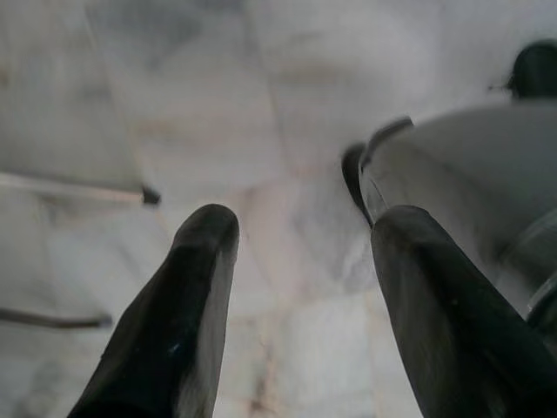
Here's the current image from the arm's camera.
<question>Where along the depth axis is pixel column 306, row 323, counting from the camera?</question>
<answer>The distance between the lens and pixel column 306, row 323 is 63.5cm.</answer>
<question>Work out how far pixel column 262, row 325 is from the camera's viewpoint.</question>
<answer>From the lens, pixel column 262, row 325 is about 64.4cm away.</answer>
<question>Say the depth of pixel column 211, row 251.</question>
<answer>From where the picture was taken, pixel column 211, row 251 is about 7.4cm away.</answer>
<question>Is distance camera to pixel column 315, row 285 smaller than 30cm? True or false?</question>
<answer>False</answer>
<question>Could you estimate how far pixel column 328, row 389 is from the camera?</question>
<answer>The camera is separated from pixel column 328, row 389 by 66.5cm.</answer>
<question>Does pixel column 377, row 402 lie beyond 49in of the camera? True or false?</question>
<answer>False</answer>
